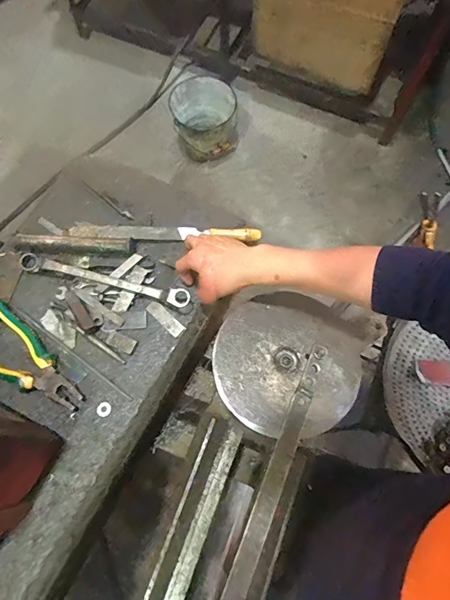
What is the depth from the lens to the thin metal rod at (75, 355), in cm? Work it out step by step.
Edges: (15, 309), (131, 400)
True size parallel to the image plane ≈ 20.2 cm
Size in pixels = √((131 - 15)² + (400 - 309)²) = 147 px
Focal length ≈ 390 px
Depth = focal length × true size / size in pixels = 390 × 20.2 / 147 = 53.6 cm
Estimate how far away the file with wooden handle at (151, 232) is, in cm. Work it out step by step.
Edges: (67, 231), (261, 237)
True size parallel to the image plane ≈ 28.9 cm
Size in pixels = √((261 - 67)² + (237 - 231)²) = 194 px
Depth = focal length × true size / size in pixels = 390 × 28.9 / 194 = 58.1 cm
